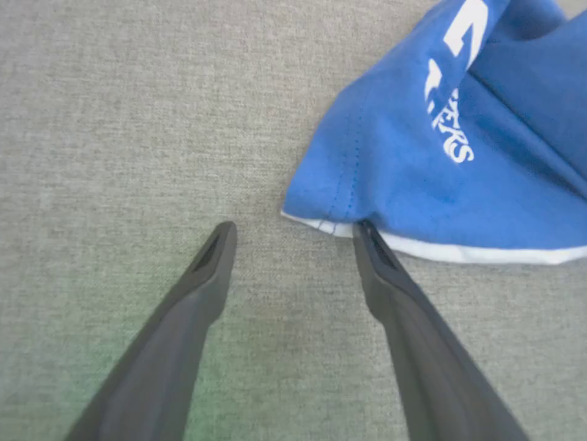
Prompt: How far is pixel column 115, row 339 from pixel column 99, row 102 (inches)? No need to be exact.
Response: 3 inches.

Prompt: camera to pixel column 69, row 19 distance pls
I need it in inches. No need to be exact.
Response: 4 inches.

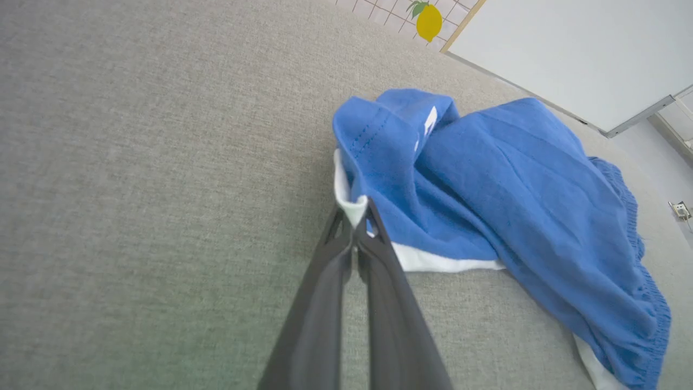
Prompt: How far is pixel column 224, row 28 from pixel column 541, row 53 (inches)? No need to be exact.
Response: 49 inches.

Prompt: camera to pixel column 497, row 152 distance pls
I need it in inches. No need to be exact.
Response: 6 inches.

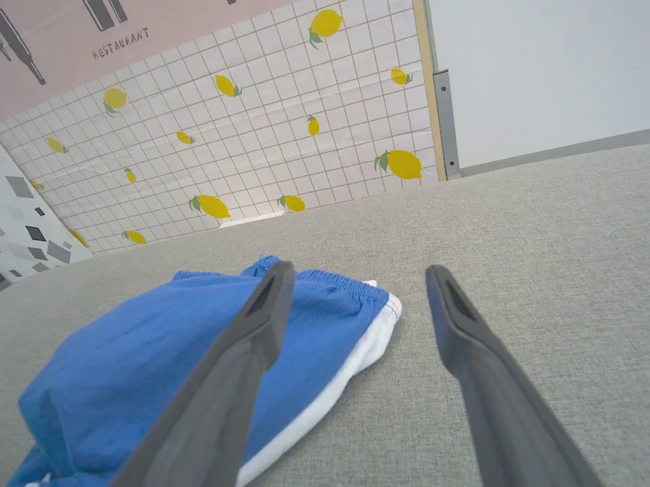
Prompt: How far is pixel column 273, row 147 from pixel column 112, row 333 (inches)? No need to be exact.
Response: 31 inches.

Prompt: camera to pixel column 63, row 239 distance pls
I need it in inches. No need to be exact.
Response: 49 inches.

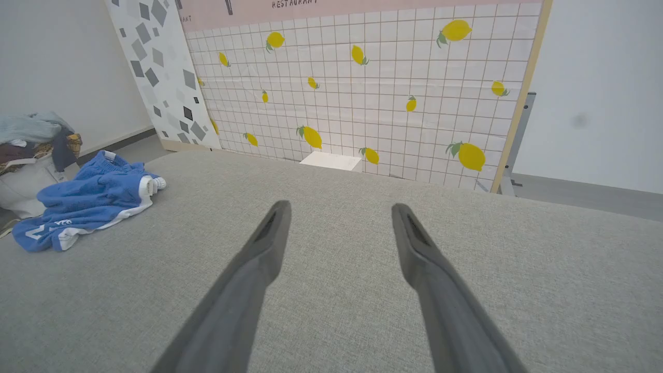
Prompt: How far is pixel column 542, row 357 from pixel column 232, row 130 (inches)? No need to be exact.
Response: 51 inches.

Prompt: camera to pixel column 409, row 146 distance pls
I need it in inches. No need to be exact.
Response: 35 inches.

